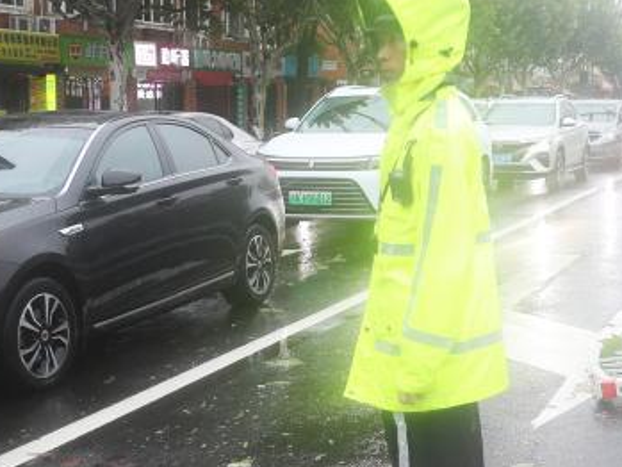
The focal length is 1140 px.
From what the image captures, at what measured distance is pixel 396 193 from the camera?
136 inches

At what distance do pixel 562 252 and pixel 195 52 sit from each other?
93.4ft

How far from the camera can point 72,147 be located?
309 inches

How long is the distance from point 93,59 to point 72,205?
28.8 metres

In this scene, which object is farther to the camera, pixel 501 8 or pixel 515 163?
pixel 501 8

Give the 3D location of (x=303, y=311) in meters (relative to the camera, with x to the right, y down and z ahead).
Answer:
(-0.04, 0.62, 9.29)

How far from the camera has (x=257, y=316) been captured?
29.9 ft

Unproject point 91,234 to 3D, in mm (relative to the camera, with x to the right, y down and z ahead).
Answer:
(-1332, 8, 7470)

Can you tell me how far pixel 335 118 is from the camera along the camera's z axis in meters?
15.2

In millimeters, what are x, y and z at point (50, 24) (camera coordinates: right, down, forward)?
(-7199, -5929, 34311)

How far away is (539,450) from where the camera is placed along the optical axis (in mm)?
5421

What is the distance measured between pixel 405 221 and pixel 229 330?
17.4 feet

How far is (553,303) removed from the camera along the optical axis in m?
9.32

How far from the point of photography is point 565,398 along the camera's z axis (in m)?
6.32

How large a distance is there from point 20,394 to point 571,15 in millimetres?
65059

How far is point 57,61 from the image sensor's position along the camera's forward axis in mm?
33778

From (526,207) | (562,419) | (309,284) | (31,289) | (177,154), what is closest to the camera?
(562,419)

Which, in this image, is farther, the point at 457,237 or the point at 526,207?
the point at 526,207

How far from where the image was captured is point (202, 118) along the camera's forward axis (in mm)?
9651

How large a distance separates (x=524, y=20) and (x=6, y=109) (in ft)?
97.5

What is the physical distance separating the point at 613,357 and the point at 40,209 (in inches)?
139

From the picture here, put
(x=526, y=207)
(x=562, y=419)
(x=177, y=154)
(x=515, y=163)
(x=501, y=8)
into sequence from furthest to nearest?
1. (x=501, y=8)
2. (x=515, y=163)
3. (x=526, y=207)
4. (x=177, y=154)
5. (x=562, y=419)

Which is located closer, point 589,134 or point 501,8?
point 589,134
